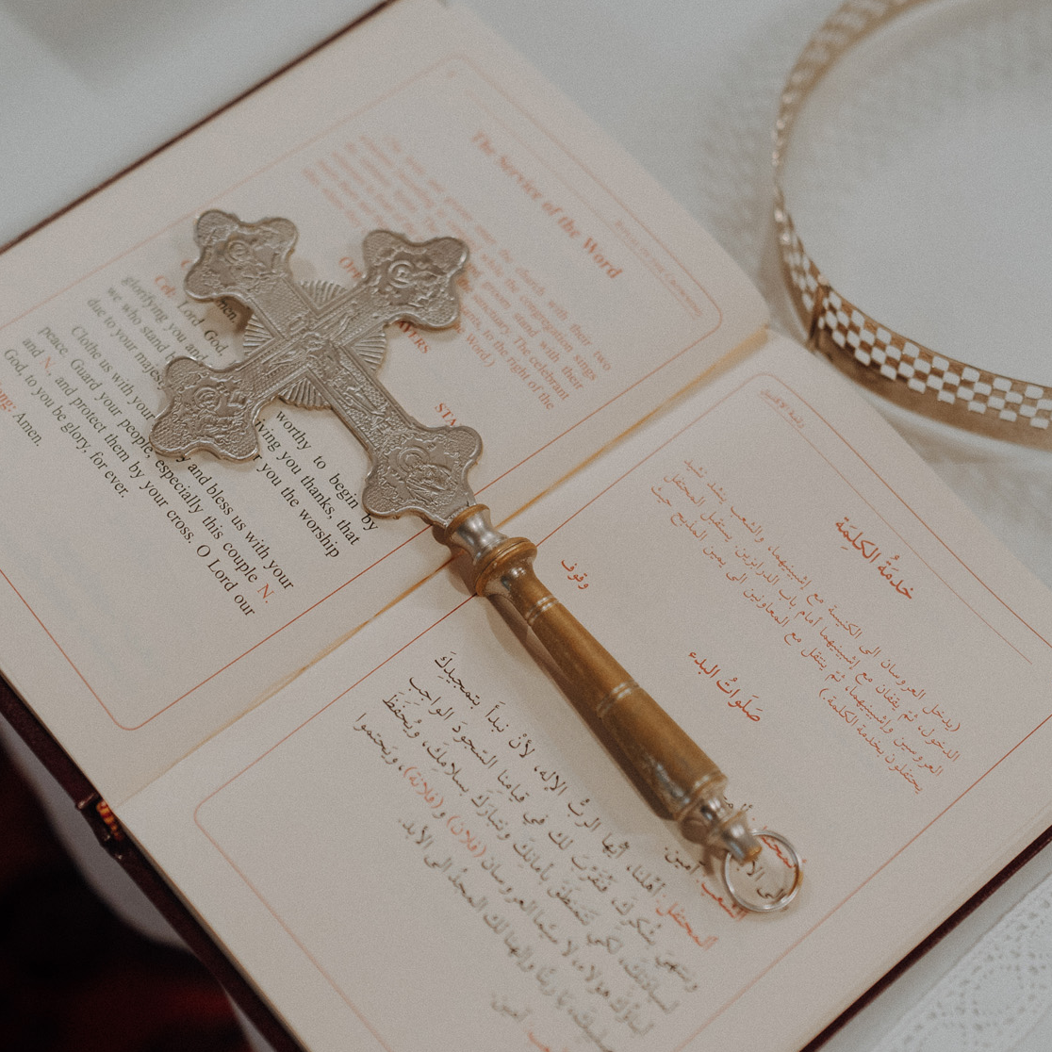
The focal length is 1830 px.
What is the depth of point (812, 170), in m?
0.513
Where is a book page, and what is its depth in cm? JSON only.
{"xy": [286, 523], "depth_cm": 44.2}
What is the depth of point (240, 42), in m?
0.531
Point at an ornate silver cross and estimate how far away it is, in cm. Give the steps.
Position in the image: (435, 491)
Edge pixels: (197, 220), (788, 905)
Size in the image = sqrt((788 - 197)**2 + (905 - 220)**2) = 905 px
Real size ~ 22.1 cm
Depth = focal length * real size / size in the image = 1830 * 22.1 / 905 = 44.7 cm
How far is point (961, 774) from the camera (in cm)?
41.8
